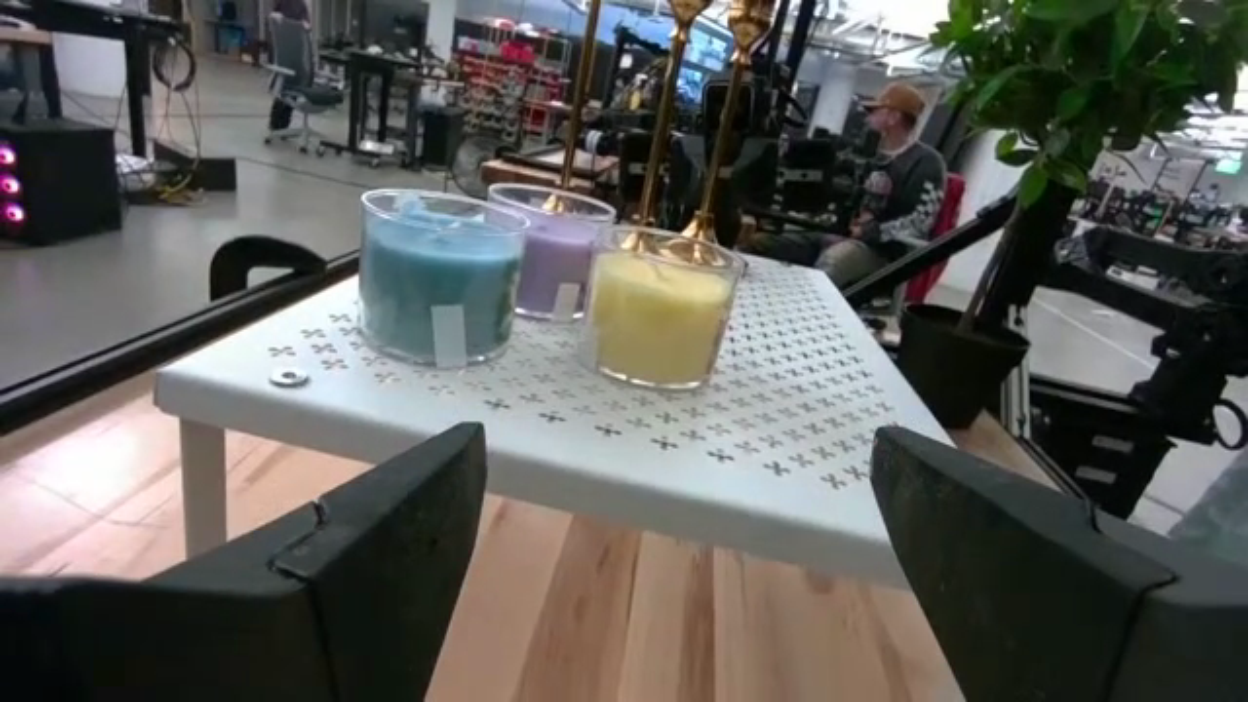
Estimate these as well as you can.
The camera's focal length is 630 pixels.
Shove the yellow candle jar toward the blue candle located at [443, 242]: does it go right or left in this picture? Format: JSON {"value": "left"}
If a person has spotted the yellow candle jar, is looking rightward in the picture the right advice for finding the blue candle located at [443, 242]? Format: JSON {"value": "no"}
